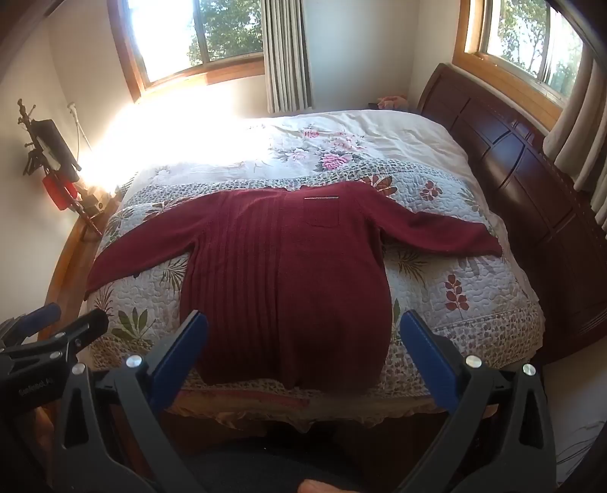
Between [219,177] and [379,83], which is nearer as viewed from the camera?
[219,177]

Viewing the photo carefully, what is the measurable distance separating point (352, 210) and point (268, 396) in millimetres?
522

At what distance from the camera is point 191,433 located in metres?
0.81

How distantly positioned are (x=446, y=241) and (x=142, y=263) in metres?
0.81

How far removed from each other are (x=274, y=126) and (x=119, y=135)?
196.7cm

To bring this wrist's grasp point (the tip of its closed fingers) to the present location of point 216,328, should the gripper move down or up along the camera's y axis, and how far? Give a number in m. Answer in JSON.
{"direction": "down", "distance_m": 0.124}

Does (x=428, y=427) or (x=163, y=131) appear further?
(x=163, y=131)

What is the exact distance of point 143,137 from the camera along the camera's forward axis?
181.4 cm

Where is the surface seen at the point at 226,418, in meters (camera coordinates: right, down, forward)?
(-0.268, 0.579, 0.608)

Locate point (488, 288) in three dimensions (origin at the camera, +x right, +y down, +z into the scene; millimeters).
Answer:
(461, 100, 446)

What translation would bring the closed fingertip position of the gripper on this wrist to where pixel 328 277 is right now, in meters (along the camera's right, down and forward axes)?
(0.046, 0.022, 0.333)

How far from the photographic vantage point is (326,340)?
41.5cm

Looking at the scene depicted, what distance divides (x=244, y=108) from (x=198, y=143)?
0.80 metres

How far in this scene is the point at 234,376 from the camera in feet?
1.50

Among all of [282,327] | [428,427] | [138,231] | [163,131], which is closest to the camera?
[282,327]

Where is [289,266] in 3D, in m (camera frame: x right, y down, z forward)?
(-0.032, 0.035, 0.466)

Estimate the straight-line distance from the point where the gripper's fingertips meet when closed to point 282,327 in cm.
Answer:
30.6

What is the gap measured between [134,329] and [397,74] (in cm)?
248.9

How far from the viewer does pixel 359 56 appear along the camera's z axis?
1.45 metres

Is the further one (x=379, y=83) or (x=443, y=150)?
(x=379, y=83)

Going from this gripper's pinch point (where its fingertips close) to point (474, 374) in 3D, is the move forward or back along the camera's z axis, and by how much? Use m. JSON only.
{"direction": "back", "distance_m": 0.067}

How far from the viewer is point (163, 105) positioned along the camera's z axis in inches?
64.12

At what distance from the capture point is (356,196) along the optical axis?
0.59 meters

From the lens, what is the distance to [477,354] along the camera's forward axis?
15.31 inches

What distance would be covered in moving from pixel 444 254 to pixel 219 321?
561 millimetres

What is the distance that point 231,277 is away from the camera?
462 mm

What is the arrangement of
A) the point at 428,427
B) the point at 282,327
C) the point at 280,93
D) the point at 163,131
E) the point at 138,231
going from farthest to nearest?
the point at 163,131
the point at 280,93
the point at 428,427
the point at 138,231
the point at 282,327
